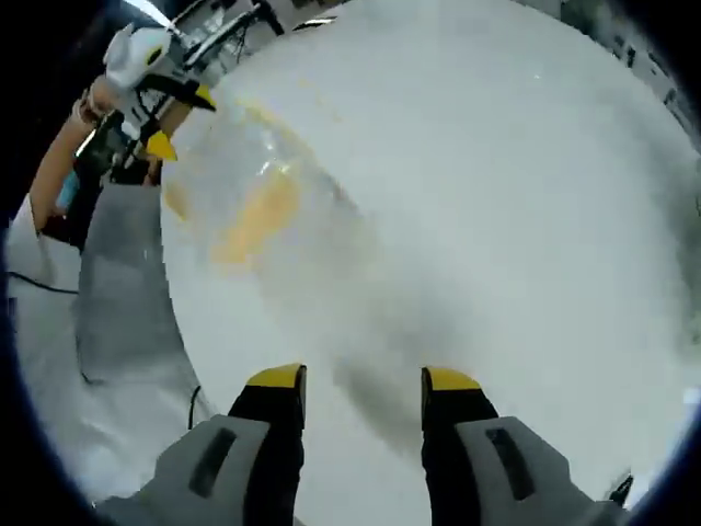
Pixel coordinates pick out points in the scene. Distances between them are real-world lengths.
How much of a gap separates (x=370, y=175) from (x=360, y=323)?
11.7cm

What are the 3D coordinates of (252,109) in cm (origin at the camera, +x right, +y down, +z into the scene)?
(-17.2, -25.5, 28.2)

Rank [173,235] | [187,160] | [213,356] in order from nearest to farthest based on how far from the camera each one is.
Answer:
[213,356], [173,235], [187,160]

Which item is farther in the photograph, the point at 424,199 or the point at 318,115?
the point at 318,115

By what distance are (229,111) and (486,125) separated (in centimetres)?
42.9

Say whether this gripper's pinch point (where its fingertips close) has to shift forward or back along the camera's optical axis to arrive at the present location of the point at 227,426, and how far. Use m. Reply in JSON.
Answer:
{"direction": "back", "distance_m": 0.075}

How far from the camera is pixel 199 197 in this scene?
271 mm

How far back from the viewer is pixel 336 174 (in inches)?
7.58

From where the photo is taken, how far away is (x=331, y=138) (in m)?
0.205

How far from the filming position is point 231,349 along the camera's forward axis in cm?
19.6

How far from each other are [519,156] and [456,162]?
0.196ft

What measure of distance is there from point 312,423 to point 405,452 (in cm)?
7.7

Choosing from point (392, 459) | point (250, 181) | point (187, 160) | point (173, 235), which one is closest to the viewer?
point (392, 459)

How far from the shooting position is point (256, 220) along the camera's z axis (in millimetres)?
214

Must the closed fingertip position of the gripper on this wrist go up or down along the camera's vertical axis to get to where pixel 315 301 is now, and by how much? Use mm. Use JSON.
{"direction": "up", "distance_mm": 28}

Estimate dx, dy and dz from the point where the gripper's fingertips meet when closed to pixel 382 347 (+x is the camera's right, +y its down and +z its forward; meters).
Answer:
(0.005, 0.000, 0.024)

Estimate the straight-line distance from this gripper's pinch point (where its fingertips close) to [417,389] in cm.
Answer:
4.1

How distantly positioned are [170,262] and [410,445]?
38.4cm

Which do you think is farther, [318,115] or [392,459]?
[318,115]

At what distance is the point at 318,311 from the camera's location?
17.2 cm

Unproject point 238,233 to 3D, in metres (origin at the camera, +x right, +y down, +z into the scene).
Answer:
(-0.127, -0.035, 0.221)

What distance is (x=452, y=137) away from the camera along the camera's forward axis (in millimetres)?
165

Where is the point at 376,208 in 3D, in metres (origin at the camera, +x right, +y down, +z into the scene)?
(0.013, -0.044, 0.174)

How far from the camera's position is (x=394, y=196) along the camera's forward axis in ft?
0.559

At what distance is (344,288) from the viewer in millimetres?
169

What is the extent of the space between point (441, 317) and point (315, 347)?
9.5 cm

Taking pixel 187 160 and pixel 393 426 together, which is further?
pixel 187 160
